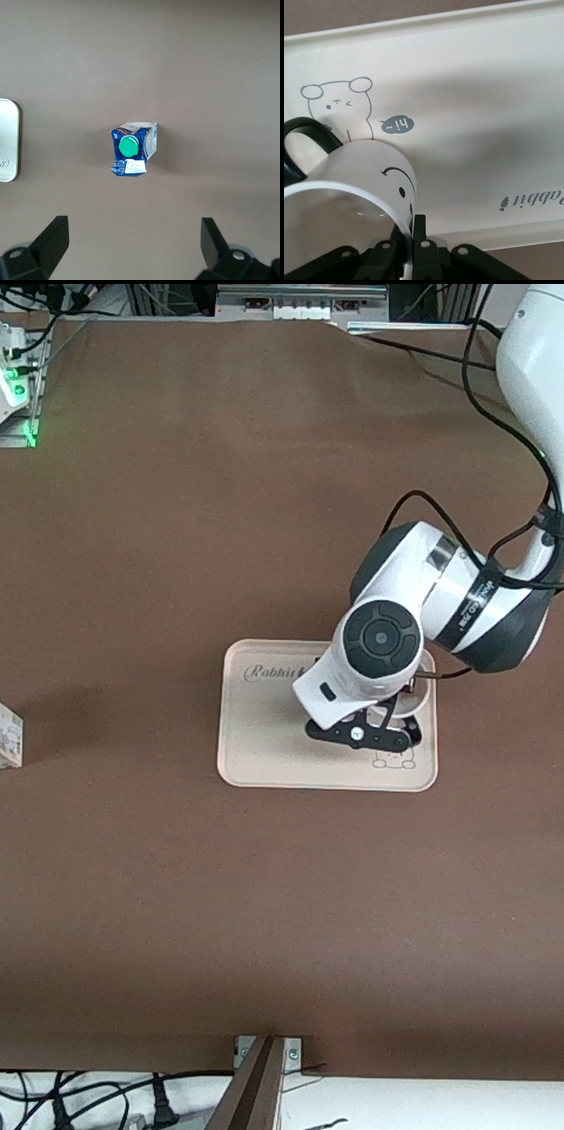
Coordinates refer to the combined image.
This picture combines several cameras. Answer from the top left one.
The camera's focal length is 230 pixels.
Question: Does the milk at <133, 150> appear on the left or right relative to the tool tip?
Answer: Left.

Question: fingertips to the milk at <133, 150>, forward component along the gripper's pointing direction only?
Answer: Approx. 207 mm.

